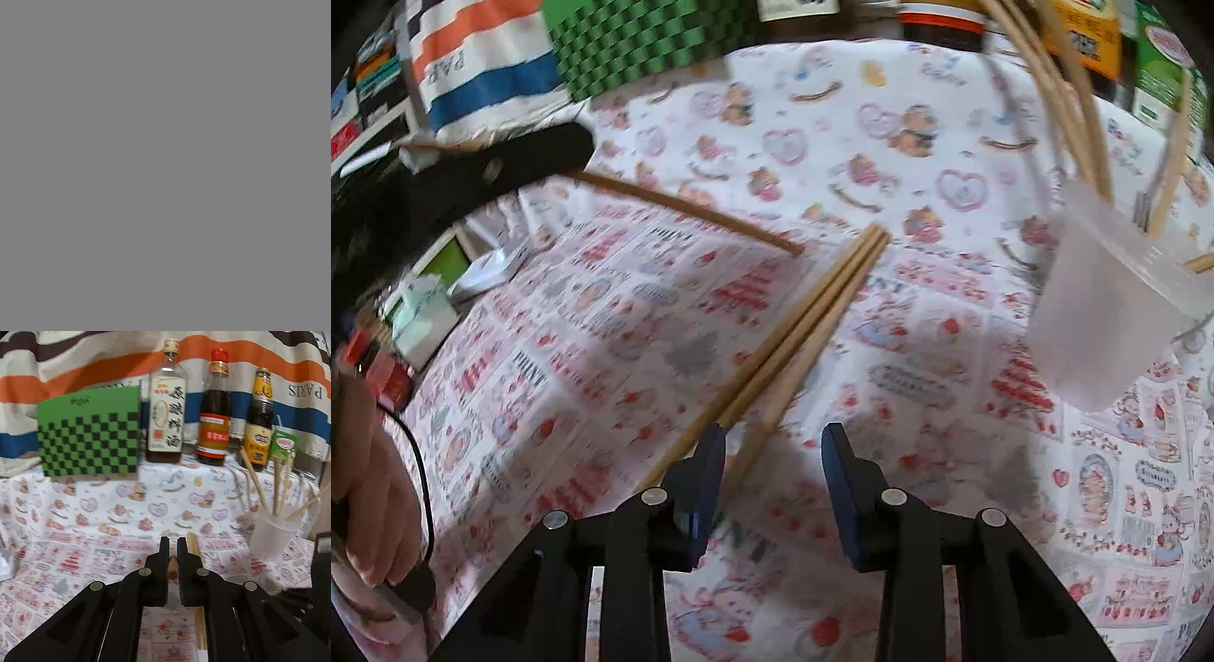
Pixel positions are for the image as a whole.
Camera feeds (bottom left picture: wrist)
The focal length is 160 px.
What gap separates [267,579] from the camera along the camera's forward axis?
20.7cm

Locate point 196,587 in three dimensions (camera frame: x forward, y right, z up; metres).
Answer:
(0.070, 0.016, -0.048)

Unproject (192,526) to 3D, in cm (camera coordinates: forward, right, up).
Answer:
(32.3, 5.7, -6.3)

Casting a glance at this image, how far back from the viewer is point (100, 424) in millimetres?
192

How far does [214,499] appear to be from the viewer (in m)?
0.299

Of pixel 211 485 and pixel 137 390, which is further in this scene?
pixel 211 485

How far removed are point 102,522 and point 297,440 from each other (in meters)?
0.473

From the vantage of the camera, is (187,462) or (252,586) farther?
(187,462)

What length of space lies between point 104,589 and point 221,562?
0.246 meters

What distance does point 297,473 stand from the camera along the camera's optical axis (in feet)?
1.056

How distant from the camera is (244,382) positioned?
0.237 metres

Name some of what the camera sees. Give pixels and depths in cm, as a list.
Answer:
- frosted plastic cup (271, 535): 22.5 cm
- green checkered box (90, 432): 19.6 cm

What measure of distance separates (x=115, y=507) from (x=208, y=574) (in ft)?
0.783

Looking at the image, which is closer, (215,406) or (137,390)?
(137,390)

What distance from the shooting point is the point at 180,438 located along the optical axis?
0.268 metres

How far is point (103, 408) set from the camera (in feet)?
0.595

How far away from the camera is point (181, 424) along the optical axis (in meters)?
0.256

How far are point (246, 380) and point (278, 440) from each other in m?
0.161
